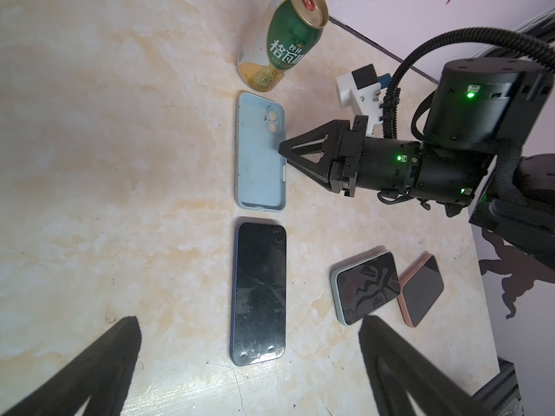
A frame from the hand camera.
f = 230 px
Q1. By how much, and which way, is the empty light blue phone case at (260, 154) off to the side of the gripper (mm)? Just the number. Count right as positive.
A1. 19

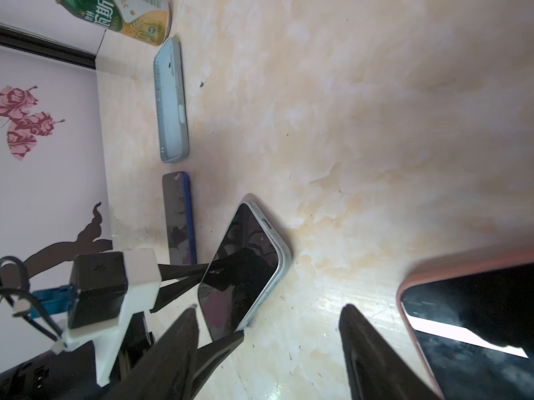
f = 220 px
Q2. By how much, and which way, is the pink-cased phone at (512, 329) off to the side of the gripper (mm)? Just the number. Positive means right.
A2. 104

